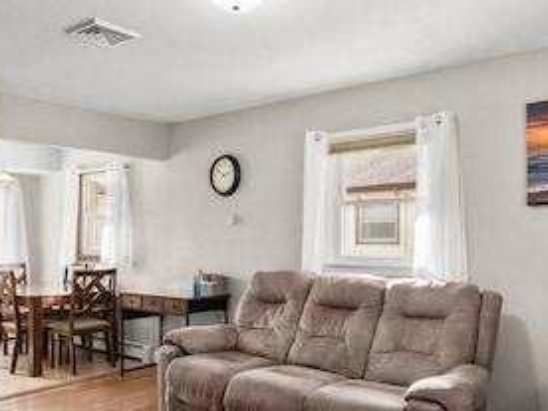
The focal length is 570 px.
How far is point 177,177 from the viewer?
18.9ft

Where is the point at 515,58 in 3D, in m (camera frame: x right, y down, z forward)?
(1.53, -0.92, 3.57)

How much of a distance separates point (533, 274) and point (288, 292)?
66.2 inches

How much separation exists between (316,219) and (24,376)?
3.06 m

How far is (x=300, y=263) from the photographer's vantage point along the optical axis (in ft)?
15.1

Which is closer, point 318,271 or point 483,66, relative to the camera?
point 483,66

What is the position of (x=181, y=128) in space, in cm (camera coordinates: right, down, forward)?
(-90, -76, 576)

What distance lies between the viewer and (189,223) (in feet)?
18.4

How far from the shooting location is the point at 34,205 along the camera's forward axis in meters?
7.99

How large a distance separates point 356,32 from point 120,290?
4078 mm

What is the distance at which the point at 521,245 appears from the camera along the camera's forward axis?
3479 mm

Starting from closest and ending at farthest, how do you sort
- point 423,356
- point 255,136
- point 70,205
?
point 423,356, point 255,136, point 70,205

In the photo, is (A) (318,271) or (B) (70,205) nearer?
(A) (318,271)

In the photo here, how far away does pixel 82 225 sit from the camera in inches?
280

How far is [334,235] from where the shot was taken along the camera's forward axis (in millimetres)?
4497

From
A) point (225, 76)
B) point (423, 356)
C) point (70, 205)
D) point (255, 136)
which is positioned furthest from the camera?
point (70, 205)

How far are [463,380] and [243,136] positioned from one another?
3.05 meters

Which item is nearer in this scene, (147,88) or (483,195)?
(483,195)

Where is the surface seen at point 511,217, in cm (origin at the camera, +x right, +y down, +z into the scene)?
(151, 8, 353)

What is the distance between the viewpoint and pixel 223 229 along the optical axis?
531cm

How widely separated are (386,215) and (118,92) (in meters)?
2.34

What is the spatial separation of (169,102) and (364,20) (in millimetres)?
2329

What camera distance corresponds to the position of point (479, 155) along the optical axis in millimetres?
3696
